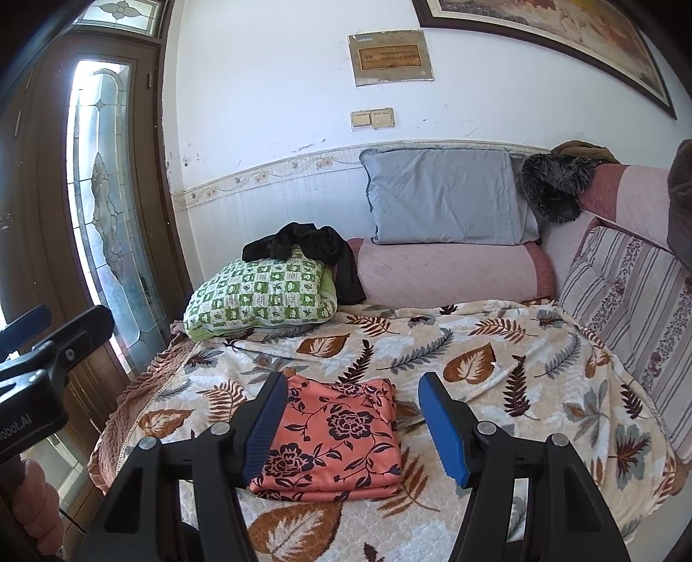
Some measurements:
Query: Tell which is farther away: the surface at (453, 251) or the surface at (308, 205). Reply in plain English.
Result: Of the two, the surface at (453, 251) and the surface at (308, 205), the farther is the surface at (308, 205).
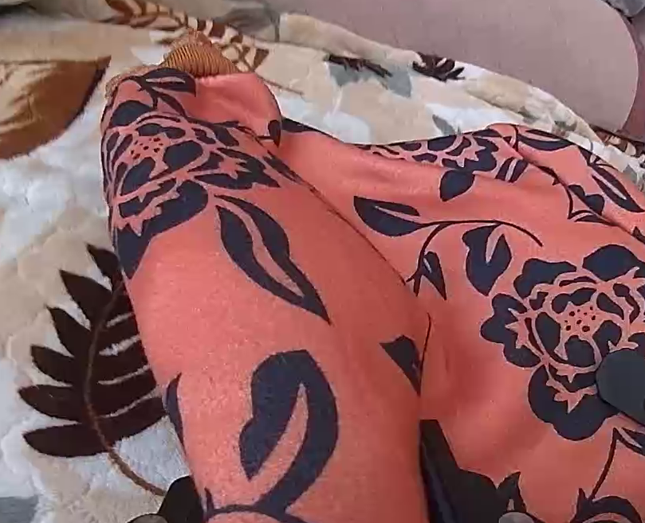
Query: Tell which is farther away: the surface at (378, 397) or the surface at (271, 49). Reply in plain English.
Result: Of the two, the surface at (378, 397) and the surface at (271, 49), the farther is the surface at (271, 49).
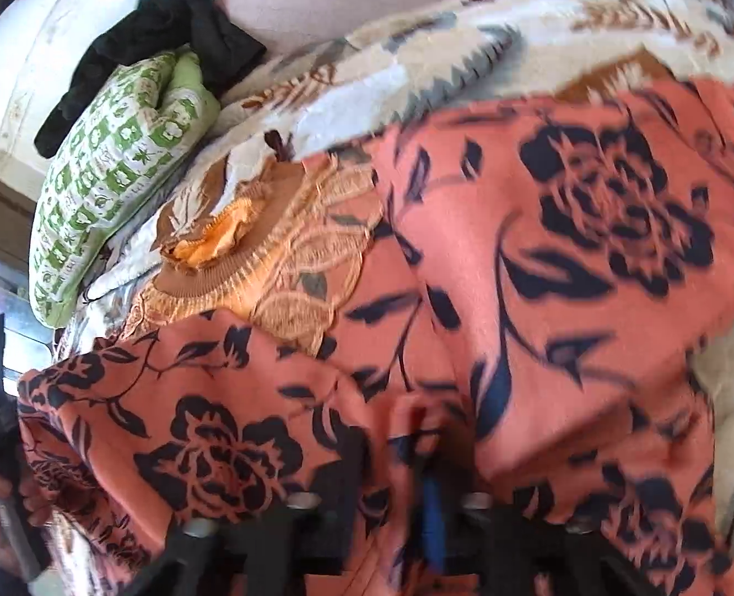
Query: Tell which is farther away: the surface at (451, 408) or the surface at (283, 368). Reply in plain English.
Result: Of the two, the surface at (451, 408) and the surface at (283, 368), the farther is the surface at (283, 368).
